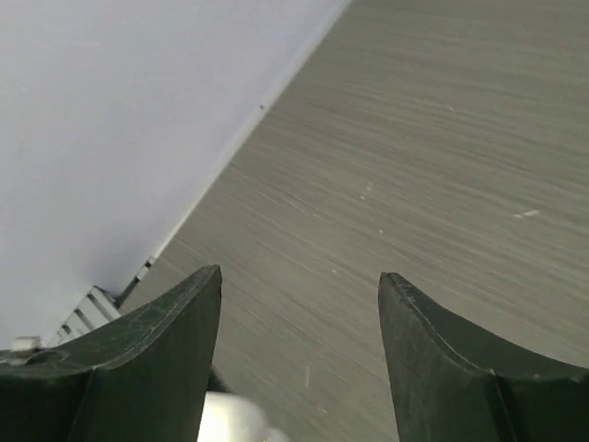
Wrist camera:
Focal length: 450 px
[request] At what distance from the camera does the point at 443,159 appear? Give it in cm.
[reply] 53cm
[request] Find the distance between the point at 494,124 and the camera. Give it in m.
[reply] 0.53m
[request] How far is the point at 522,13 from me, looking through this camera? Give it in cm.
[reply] 59cm
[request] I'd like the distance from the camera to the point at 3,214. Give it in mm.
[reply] 574mm
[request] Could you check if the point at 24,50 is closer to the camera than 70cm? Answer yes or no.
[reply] yes
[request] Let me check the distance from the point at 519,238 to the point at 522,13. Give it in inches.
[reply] 13in
